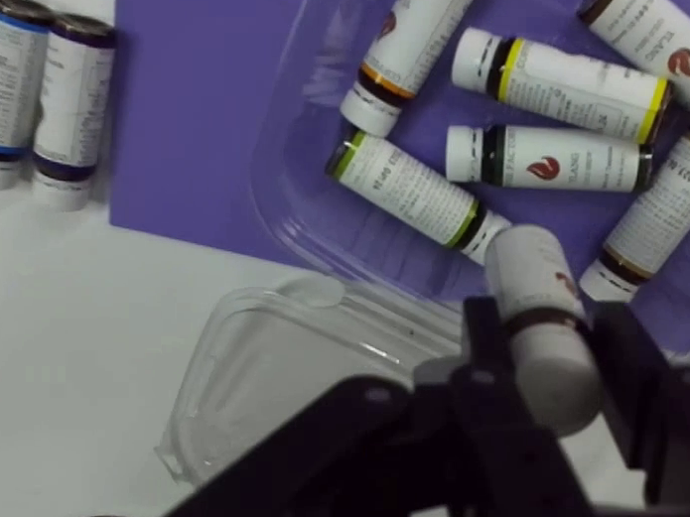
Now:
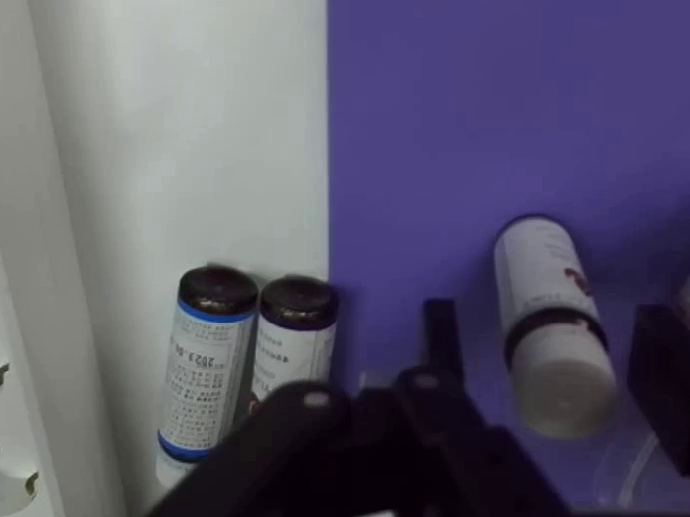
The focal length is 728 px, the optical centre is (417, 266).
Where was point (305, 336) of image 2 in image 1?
[77, 47]
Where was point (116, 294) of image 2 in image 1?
out of view
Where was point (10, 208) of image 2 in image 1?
out of view
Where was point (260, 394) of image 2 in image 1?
[44, 101]
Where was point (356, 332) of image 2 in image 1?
[133, 77]
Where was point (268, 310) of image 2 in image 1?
[55, 24]
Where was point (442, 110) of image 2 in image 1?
out of view
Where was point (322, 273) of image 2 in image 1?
[108, 19]
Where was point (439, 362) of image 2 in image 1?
on the gripper
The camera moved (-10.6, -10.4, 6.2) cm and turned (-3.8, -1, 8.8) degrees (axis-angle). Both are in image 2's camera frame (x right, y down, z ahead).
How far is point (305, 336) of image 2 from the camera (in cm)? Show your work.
Match in image 1: (77, 47)
Lens distortion: small
With the camera's turn undone = (77, 47) rotated by (3.8, 1, -8.8) degrees = (52, 50)
Disparity in y = 50 - 336 = -286 px
Pixels from centre = 50 - 266 = -216 px
Depth = (focal length * move down - pixels from centre * move ahead) / disparity = (728 * (-10.4) - (-216) * 6.2) / (-286) = (-7571.2 - (-1339.2)) / (-286) = -6232 / (-286) = 21.8 cm
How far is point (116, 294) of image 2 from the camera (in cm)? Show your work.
Match in image 1: out of view, so can't triangulate
Estimated depth: about 24.0 cm
